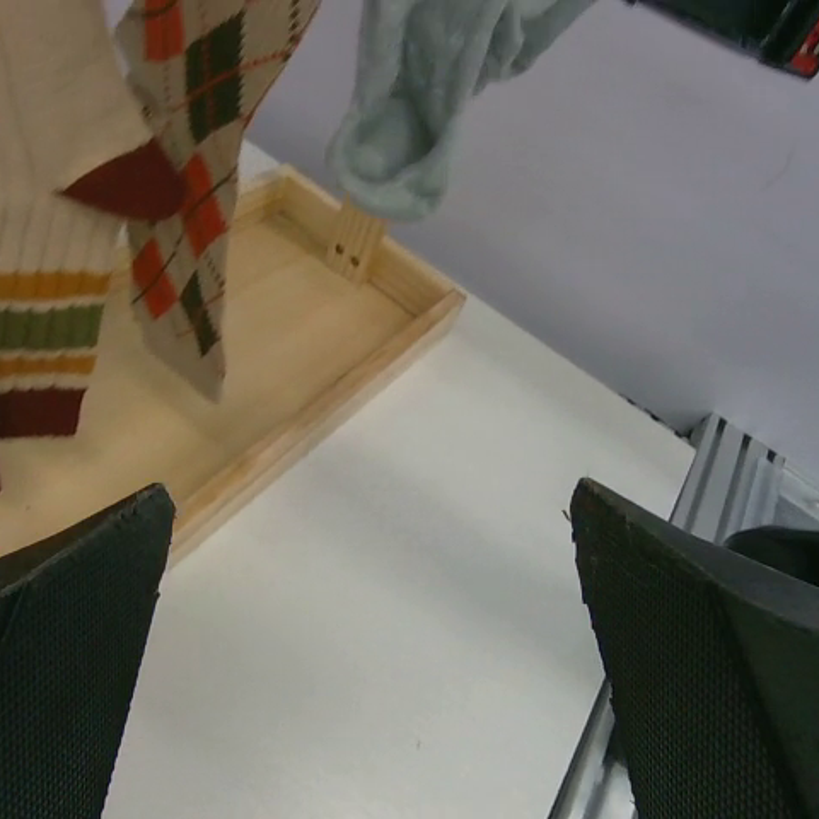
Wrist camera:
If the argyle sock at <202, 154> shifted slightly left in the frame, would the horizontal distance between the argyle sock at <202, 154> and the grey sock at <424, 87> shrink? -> no
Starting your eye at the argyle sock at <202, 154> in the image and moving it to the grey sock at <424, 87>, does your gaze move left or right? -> right
